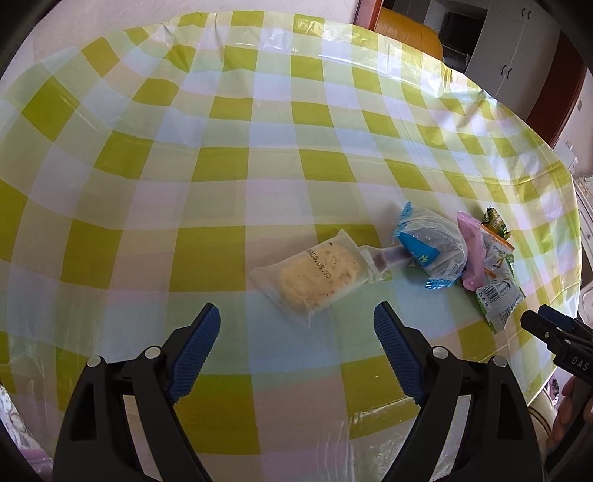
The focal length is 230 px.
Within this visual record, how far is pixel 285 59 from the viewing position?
284 millimetres

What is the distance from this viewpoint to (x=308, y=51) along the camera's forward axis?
0.951 feet

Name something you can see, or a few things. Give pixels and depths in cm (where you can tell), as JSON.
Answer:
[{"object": "checked tablecloth", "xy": [222, 185], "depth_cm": 20.0}, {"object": "pale round cake", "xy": [314, 276], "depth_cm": 14.3}, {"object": "yellow chair", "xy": [404, 29]}, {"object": "dark cake", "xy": [434, 249], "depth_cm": 14.3}]

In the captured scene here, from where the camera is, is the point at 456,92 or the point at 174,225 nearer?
the point at 174,225

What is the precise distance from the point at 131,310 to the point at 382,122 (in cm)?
39.6

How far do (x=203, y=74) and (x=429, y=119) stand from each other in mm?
410

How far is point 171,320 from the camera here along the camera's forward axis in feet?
0.427

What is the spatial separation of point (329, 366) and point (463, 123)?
51.9cm

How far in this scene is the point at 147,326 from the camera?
124 millimetres

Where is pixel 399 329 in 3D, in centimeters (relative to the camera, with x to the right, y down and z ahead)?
(4.2, 3.4, 8.3)

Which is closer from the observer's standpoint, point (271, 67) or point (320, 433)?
point (320, 433)

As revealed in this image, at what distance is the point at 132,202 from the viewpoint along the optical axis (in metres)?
0.168

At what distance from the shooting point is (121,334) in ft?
0.378

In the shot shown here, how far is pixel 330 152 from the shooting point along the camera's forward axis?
253mm

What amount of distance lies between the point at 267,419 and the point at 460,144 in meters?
0.505

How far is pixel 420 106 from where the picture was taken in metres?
0.344

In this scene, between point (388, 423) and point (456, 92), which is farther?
point (456, 92)

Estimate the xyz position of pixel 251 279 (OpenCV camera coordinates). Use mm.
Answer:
(-32, 23, 155)
